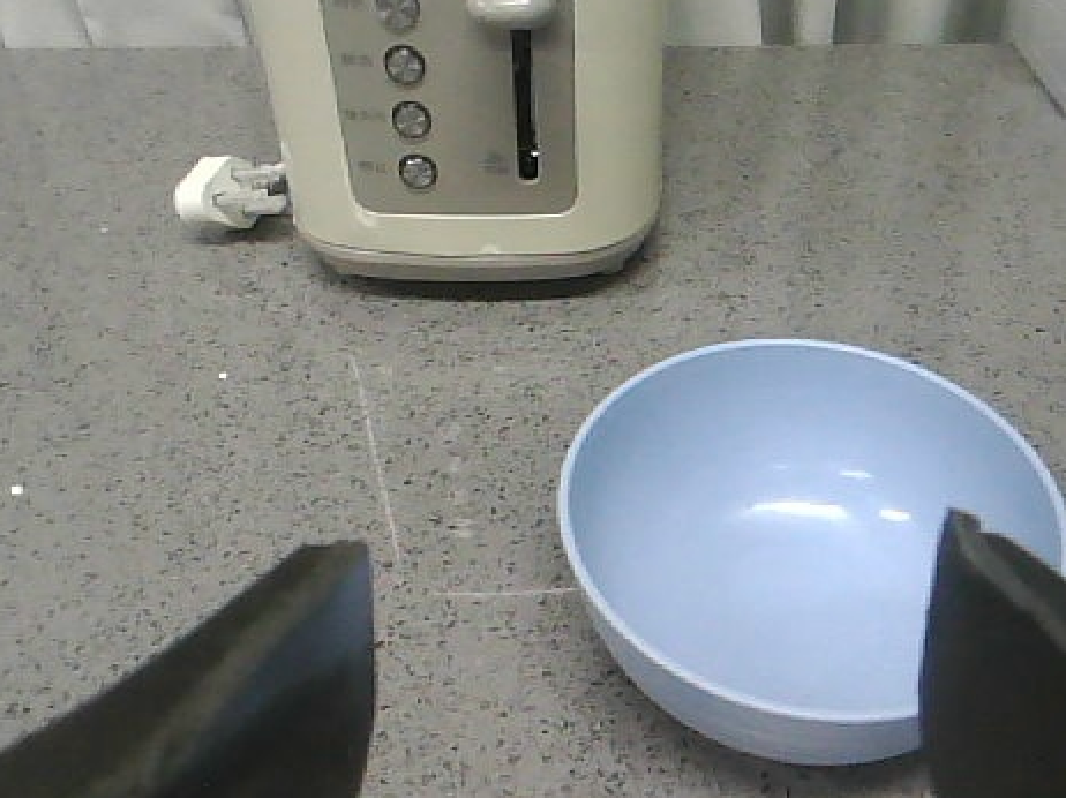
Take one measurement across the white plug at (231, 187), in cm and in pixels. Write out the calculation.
Physical size ≈ 3.0 cm
Opposite edges: (228, 226), (235, 157)
Size in pixels = √((235 − 228)² + (226 − 157)²) = 69 px
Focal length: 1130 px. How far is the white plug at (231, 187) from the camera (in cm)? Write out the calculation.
Depth = focal length × physical size ÷ size in pixels = 1130 × 3.0 ÷ 69 = 49.1 cm
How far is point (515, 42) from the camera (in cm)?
38.2
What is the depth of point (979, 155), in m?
0.562
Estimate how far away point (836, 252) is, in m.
0.492
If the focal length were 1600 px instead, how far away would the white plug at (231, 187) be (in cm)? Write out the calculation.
Depth = focal length × physical size ÷ size in pixels = 1600 × 3.0 ÷ 69 = 69.6 cm
